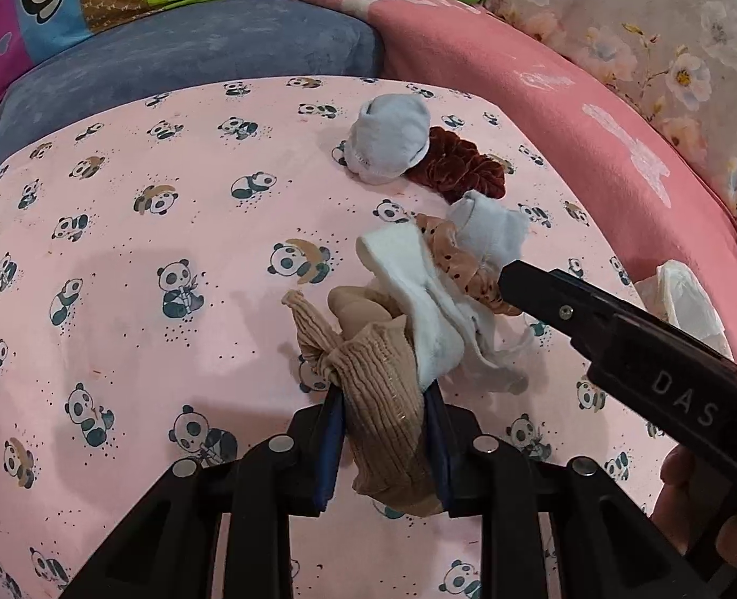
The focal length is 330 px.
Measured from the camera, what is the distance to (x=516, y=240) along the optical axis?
0.596 ft

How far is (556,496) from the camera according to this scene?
5.9cm

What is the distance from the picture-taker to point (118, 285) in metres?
0.150

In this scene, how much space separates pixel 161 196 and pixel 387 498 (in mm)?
218

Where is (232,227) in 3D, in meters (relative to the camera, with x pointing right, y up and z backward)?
(-0.082, 0.043, -0.183)

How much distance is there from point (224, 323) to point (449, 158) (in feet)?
0.627

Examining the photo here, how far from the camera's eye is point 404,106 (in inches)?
7.19

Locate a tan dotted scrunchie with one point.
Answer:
[458,269]

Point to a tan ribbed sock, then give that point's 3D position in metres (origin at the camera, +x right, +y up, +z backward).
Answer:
(379, 413), at (0.003, -0.035, -0.098)

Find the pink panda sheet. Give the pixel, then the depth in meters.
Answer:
(139,269), 0.157 meters

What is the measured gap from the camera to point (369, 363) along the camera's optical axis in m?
0.100

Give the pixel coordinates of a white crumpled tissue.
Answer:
(683, 300)

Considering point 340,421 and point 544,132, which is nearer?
point 340,421

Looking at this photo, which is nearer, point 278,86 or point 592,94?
point 278,86

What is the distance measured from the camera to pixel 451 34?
41.0 cm

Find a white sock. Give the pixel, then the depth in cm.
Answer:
(411, 285), 11.6 cm

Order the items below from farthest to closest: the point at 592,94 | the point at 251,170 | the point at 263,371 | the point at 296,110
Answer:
1. the point at 592,94
2. the point at 296,110
3. the point at 251,170
4. the point at 263,371

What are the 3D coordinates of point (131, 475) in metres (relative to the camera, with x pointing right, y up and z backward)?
(-0.115, -0.084, -0.110)

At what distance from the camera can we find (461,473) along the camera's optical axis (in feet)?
0.228

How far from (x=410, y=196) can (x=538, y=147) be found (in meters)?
0.323

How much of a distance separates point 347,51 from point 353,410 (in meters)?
0.623

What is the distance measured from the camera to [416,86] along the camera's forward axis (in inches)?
13.39
